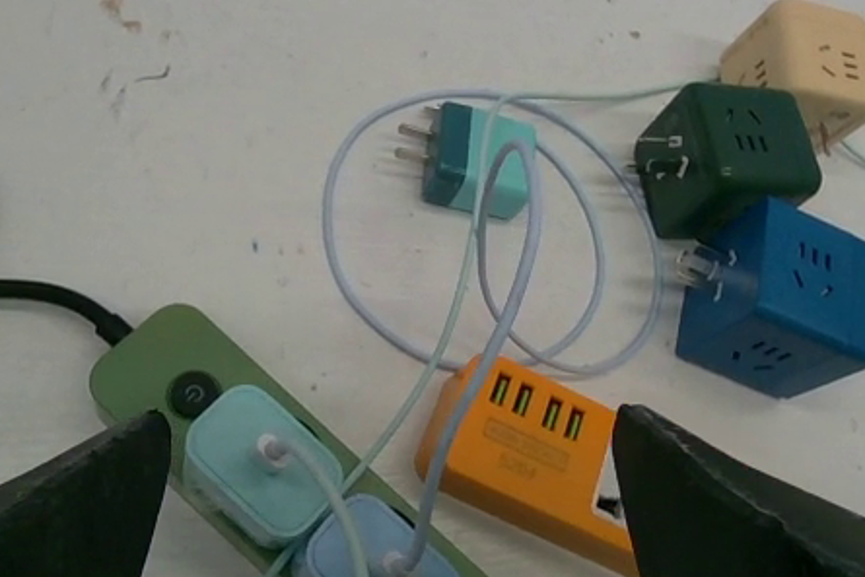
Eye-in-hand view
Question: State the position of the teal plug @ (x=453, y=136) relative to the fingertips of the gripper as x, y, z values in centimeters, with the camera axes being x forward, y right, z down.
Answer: (17.6, 1.6, -9.3)

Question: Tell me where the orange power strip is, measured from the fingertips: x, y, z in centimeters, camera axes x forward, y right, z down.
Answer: (12.6, 4.3, 3.0)

